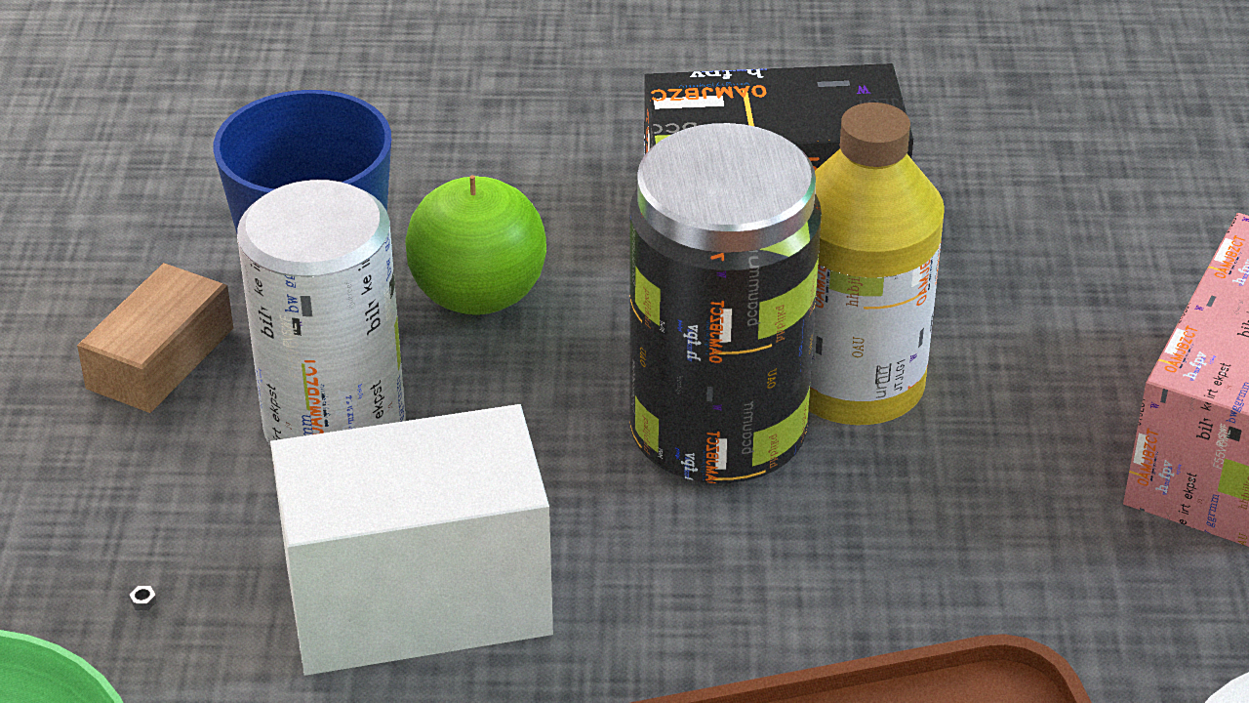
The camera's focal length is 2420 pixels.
Range to the block near 155,337 in m? No need to be exact.
About 1.13 m
Tell me how far into the scene the can near 321,310 sits, measured from the camera. Give it in m. No need to be exact.
About 1.04 m
Please report the distance between the lens and the nut near 141,594. Give it in m. No need to be exact.
About 1.05 m
Q: distance between the nut near 141,594 and the block near 155,337 in m? No need to be exact.
About 0.14 m
Depth of the jar near 722,302 from the viewer in m? No need to be exact.
About 1.02 m
Quick one: depth of point 299,367 in m? No need to be exact.
About 1.06 m
